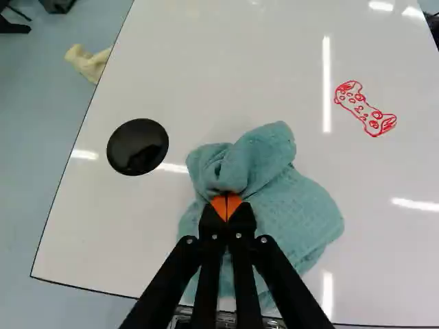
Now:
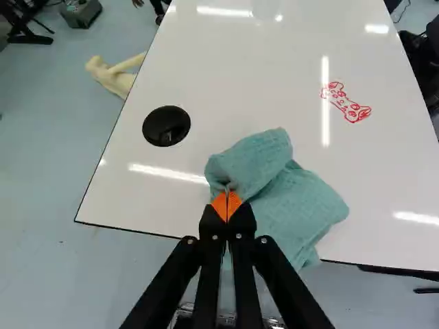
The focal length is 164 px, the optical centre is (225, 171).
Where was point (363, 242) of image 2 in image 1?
[384, 298]
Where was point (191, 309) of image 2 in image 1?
[190, 313]
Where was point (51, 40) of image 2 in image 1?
[28, 28]
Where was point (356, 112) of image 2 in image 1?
[378, 122]
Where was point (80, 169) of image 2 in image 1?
hidden
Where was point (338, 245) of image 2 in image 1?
[355, 303]
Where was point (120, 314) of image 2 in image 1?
[119, 319]
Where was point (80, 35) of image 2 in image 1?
[59, 20]
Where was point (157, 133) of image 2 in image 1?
[126, 158]
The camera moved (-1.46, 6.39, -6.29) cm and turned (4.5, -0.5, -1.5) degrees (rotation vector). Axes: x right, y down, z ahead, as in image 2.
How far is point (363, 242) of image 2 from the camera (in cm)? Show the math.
Match in image 1: (384, 298)
Lens distortion: too large to triangulate
Depth by eye ~ 23.1 cm
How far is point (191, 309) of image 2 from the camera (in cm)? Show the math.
Match in image 1: (190, 313)
Lens distortion: small
Without the rotation = (190, 313) rotated by (-4.5, 0.5, 1.5) degrees = (185, 336)
Shift in y = 336 - 309 = 27 px
Pixels from centre = 336 - 171 = 165 px
Depth = (focal length * move down - pixels from centre * move ahead) / shift = (164 * 6.39 - 165 * (-6.29)) / 27 = (1047.96 - (-1037.85)) / 27 = 2085.81 / 27 = 77.3 cm
